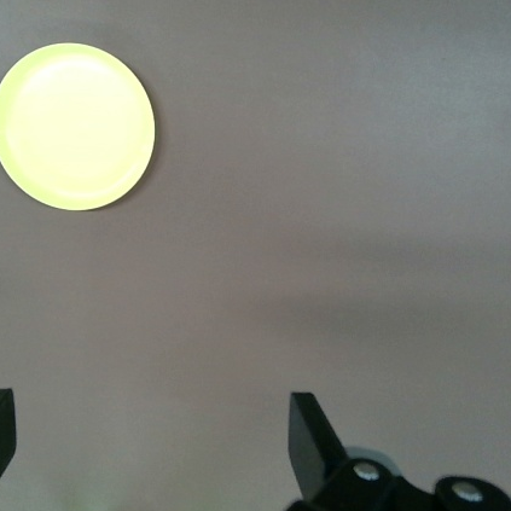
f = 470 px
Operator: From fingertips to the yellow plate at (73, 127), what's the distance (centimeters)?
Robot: 43.5
